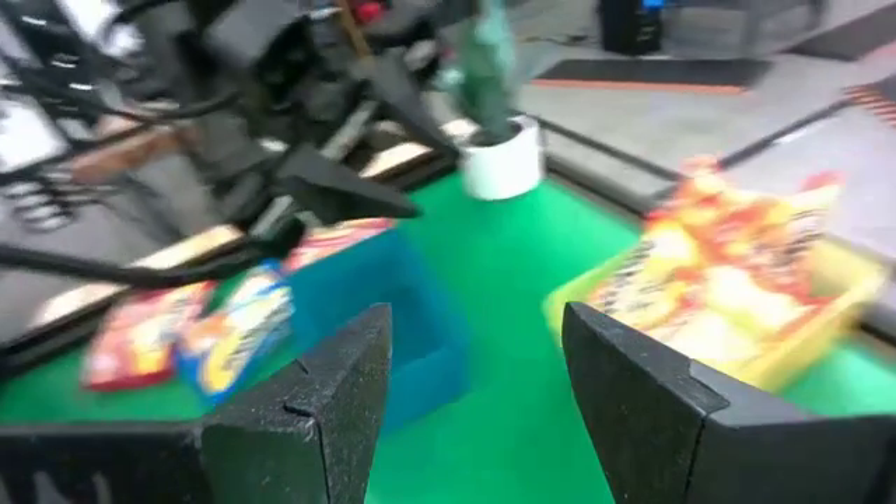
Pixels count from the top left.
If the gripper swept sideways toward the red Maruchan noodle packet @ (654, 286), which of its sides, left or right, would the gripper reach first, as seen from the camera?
left

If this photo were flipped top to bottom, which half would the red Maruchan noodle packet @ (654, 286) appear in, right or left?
right

